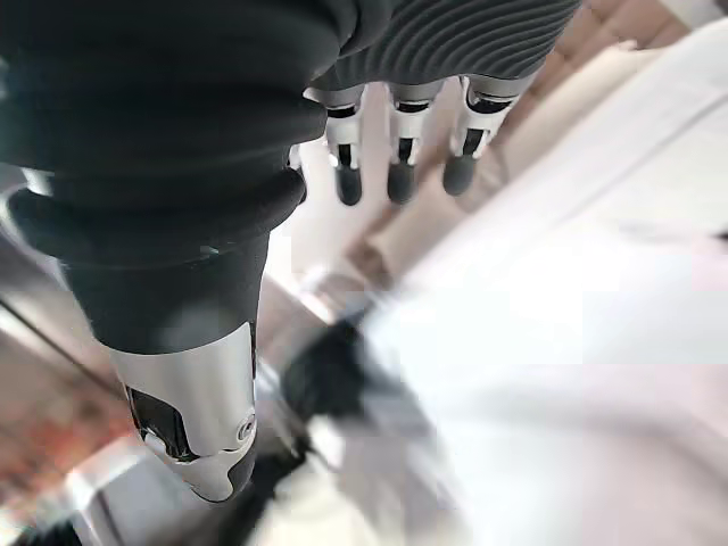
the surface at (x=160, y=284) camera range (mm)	60
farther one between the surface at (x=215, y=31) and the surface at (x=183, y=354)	surface at (x=183, y=354)
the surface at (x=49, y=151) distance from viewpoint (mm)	45
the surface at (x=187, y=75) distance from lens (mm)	45
